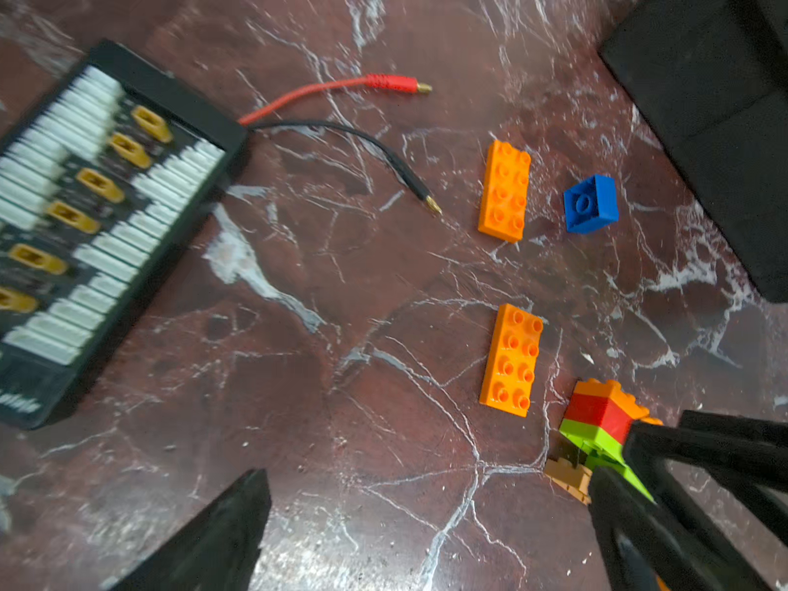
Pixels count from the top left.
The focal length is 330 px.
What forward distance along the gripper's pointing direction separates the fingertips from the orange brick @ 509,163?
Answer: 19.1cm.
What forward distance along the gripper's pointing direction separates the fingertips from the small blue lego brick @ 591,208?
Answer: 18.8cm.
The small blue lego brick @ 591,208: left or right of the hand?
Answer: Right.
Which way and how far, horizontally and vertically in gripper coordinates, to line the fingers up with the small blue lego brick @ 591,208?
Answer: 12.5cm right; 3.0cm up.
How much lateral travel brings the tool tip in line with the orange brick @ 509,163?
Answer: 6.0cm right.
